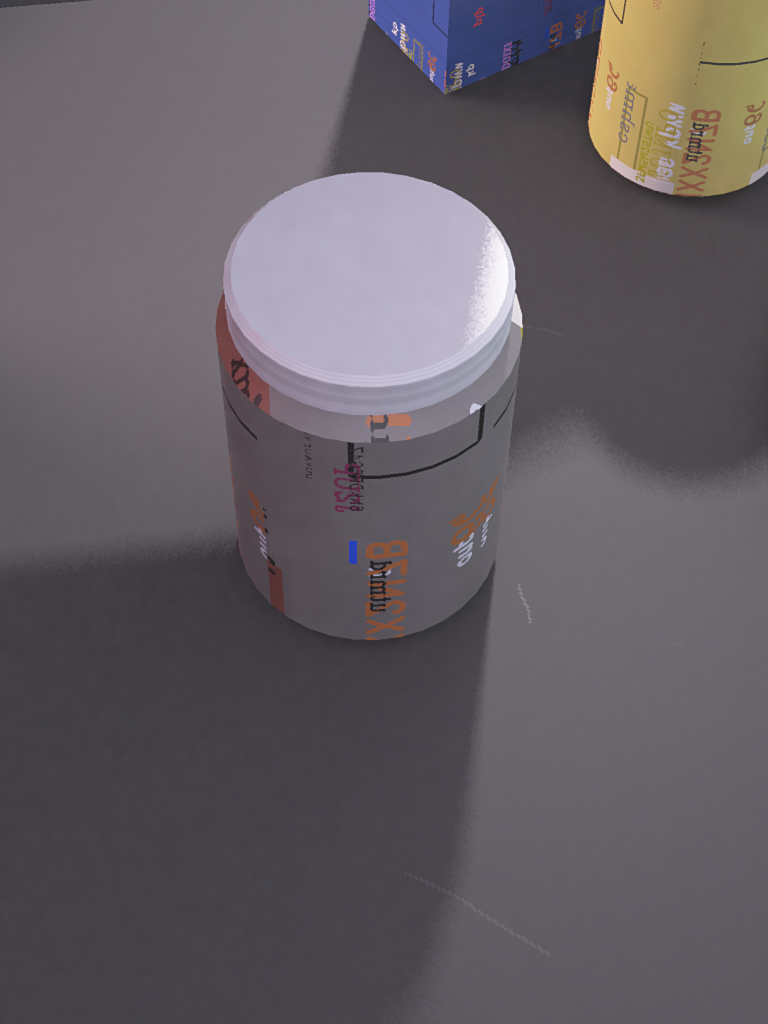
- grip width for the jar at pixel <368, 400>: 0.079 m
- the jar at pixel <368, 400> major axis length: 0.137 m
